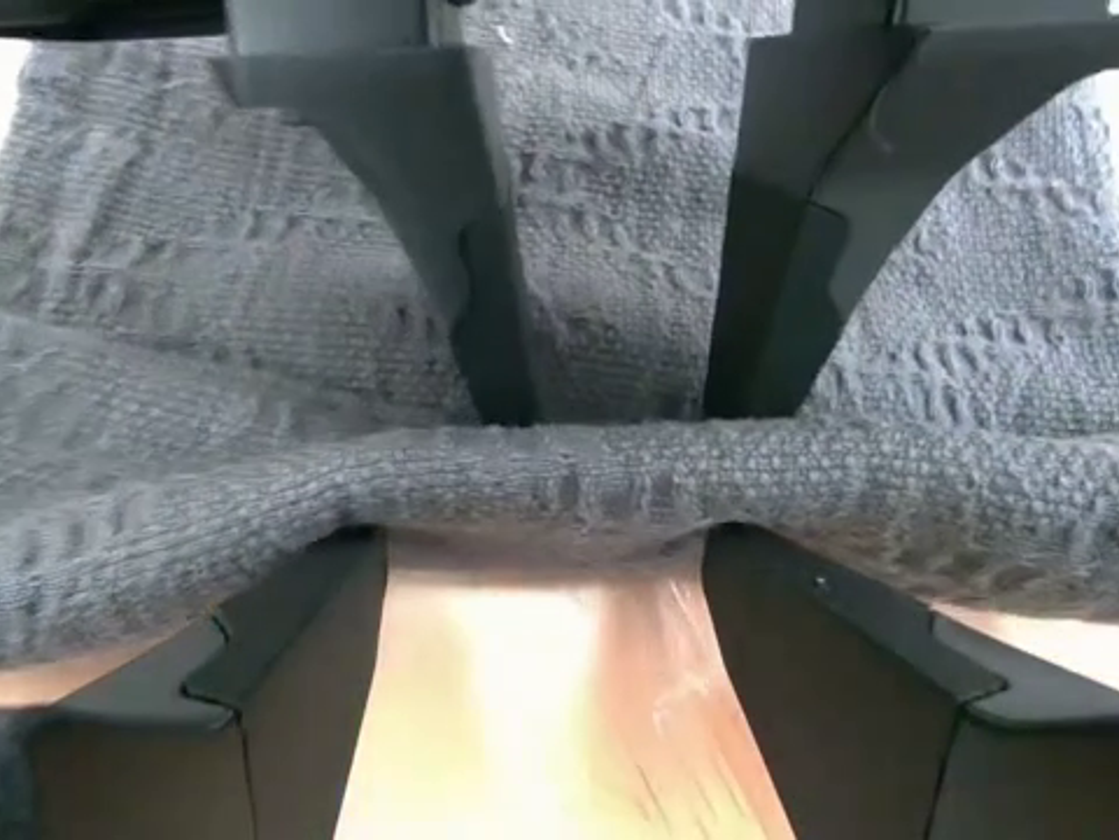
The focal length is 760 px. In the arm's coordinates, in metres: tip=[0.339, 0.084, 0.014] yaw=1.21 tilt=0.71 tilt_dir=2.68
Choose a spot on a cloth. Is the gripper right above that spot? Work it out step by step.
Cloth: at (52, 444)
Going straight down, the gripper lands at: (557, 551)
Offset right in the image ≈ -0.080 m
Offset up in the image ≈ 0.018 m
Image right, in the arm's axes = (cos(yaw), sin(yaw)) = (cos(1.21), sin(1.21)) = (0.353, 0.936)
Image up, in the arm's axes = (-sin(yaw), cos(yaw)) = (-0.936, 0.353)
Move = offset right × image right + offset up × image up = -0.080 × (0.353, 0.936) + 0.018 × (-0.936, 0.353) = (-0.045, -0.069) m
Goal = tip + move = (0.339, 0.084) + (-0.045, -0.069) = (0.294, 0.015) m
Length of the move = √((-0.045)² + (-0.069)²) = 0.082 m
Lined up (within 0.02 m)? 0.082 ≥ 0.02, so no
